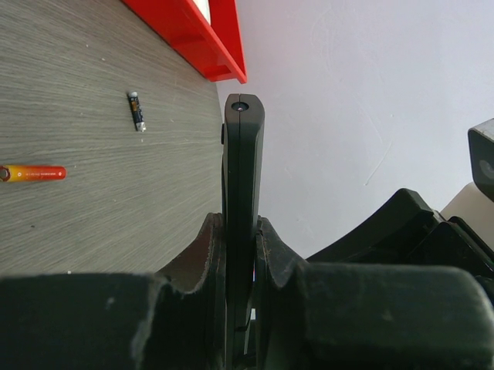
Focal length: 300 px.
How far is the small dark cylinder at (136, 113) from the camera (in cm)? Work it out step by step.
Physical size ≈ 4.3 cm
Edges: (131, 92), (141, 131)
Size in the image = √((141 − 131)² + (131 − 92)²) = 40 px
Depth = focal length × physical size ÷ size in the image = 300 × 4.3 ÷ 40 = 32.2 cm
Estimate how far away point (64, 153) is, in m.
0.231
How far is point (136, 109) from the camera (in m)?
0.329
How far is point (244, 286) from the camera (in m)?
0.121
